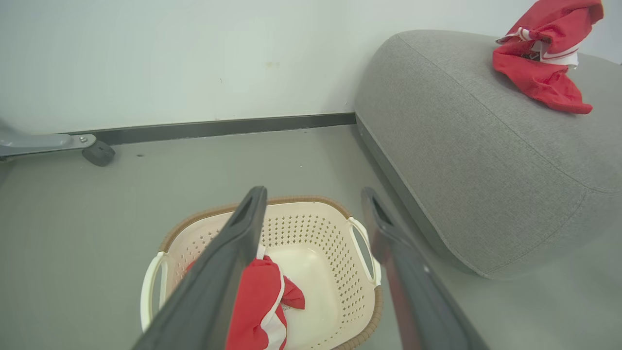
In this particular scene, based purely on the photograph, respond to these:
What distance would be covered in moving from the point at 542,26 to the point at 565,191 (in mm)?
296

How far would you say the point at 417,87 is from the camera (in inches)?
18.73

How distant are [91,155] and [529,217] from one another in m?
0.873

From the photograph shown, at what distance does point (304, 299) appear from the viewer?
45.0 centimetres

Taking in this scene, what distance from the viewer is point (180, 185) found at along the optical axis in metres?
0.573

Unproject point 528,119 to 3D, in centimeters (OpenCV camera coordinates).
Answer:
(33.1, -10.3, 35.1)

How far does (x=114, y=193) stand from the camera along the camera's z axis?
0.530 meters

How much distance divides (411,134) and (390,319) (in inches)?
14.70

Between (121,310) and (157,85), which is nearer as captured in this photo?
(121,310)

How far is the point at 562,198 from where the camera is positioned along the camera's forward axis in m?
0.304

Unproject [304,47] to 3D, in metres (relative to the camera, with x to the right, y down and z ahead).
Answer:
(-0.021, -0.346, 0.581)

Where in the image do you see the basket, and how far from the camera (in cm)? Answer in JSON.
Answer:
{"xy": [320, 228], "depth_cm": 47.1}

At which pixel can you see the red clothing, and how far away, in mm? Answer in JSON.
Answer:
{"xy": [257, 297], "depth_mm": 417}

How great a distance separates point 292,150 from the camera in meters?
0.708

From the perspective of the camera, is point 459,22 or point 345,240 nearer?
point 345,240

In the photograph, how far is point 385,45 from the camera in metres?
0.565

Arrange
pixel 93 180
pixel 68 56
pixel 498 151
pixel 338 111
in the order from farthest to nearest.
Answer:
pixel 338 111 > pixel 93 180 > pixel 68 56 > pixel 498 151

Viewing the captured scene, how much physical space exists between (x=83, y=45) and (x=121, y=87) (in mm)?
102

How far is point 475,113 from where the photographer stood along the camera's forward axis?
1.272 feet
